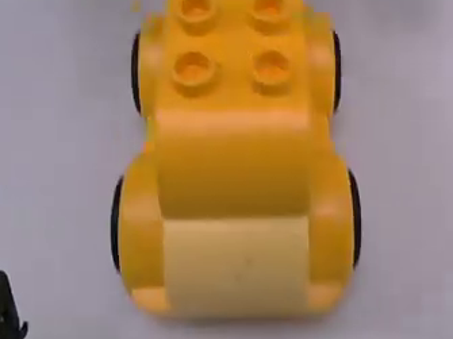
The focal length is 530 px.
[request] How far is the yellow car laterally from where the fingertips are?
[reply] 0.3 inches left
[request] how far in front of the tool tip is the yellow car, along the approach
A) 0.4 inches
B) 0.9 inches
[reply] B)
